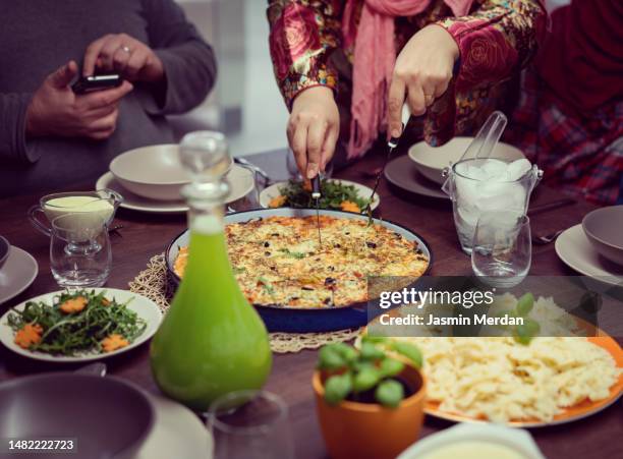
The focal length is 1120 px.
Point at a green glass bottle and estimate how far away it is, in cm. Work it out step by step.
Position in the image: (208, 299)
Edge pixels: (206, 132), (206, 409)
Size in the image = 409 − 132 = 277 px
Physical size ≈ 30.1 cm
Distance = focal length × physical size / size in the image = 1120 × 30.1 / 277 = 121.7 cm
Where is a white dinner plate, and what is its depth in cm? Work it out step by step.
Position in the image: (177, 207)
Edge pixels: (96, 188), (255, 184)
Size in the image = √((255 − 96)² + (188 − 184)²) = 159 px
Physical size ≈ 26.4 cm
Distance = focal length × physical size / size in the image = 1120 × 26.4 / 159 = 186.0 cm
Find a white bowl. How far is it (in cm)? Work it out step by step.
Position in the image: (452, 155)
Edge pixels: (412, 160), (520, 150)
Size in the image = √((520 − 412)² + (160 − 150)²) = 108 px
Physical size ≈ 19.4 cm
Distance = focal length × physical size / size in the image = 1120 × 19.4 / 108 = 201.2 cm
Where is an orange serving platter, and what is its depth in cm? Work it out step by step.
Position in the image: (565, 413)
Edge pixels: (427, 413), (622, 375)
Size in the image = √((622 − 427)² + (413 − 375)²) = 199 px
Physical size ≈ 22.6 cm
Distance = focal length × physical size / size in the image = 1120 × 22.6 / 199 = 127.2 cm
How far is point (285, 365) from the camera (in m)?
1.364
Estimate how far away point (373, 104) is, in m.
2.098
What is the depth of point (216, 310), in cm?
120.8
